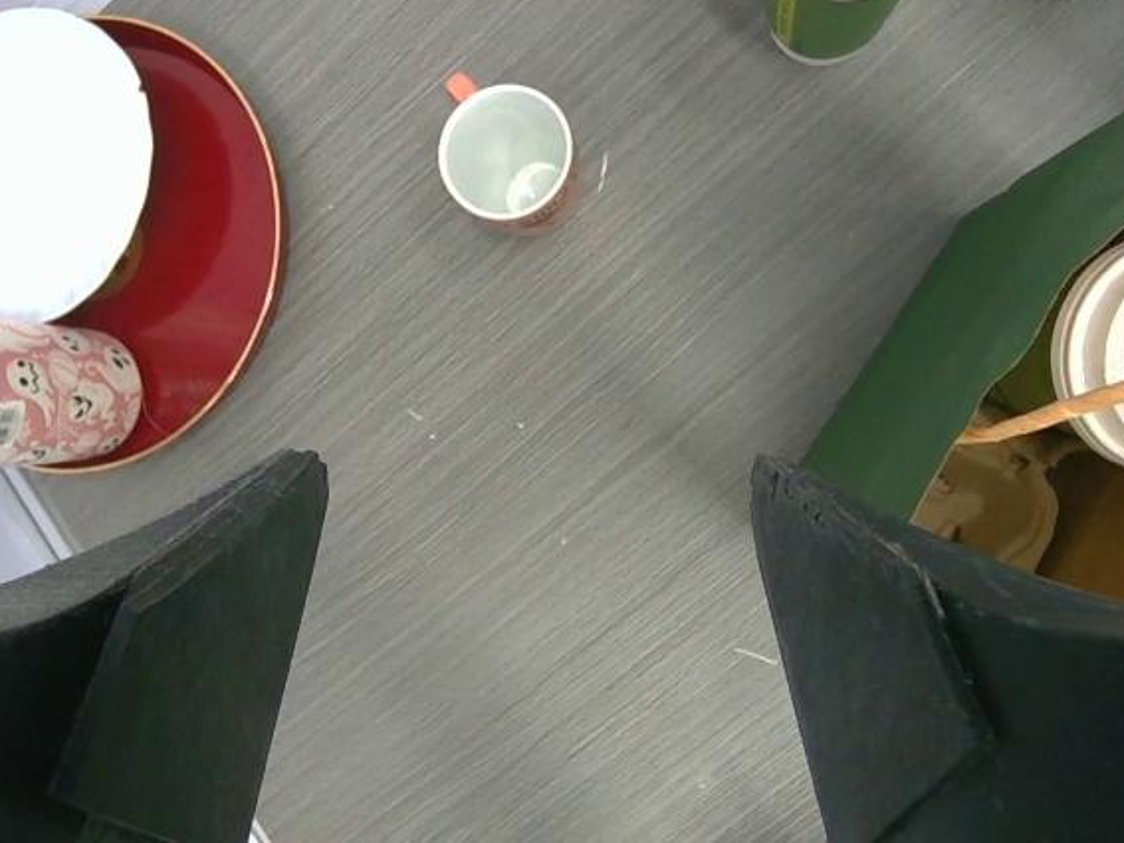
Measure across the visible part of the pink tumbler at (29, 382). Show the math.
Actual size ~ 7.9 cm
Edge pixels: (29, 324), (29, 463)
Size in pixels = 463 - 324 = 139 px
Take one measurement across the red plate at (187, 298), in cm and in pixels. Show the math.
Actual size ~ 26.0 cm
Edge pixels: (150, 452), (200, 51)
Size in pixels = sqrt((200 - 150)**2 + (452 - 51)**2) = 404 px
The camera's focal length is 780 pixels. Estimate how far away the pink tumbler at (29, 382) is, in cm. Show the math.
Distance from the camera = focal length * actual size / size in pixels = 780 * 7.9 / 139 = 44.3 cm
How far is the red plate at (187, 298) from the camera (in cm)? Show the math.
Distance from the camera = focal length * actual size / size in pixels = 780 * 26.0 / 404 = 50.2 cm
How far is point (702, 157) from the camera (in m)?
0.455
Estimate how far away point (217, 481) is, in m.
0.506
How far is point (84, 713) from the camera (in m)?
0.072
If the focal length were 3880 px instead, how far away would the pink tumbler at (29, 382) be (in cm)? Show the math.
Distance from the camera = focal length * actual size / size in pixels = 3880 * 7.9 / 139 = 220.5 cm
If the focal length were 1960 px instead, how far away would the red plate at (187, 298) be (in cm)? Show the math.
Distance from the camera = focal length * actual size / size in pixels = 1960 * 26.0 / 404 = 126.1 cm
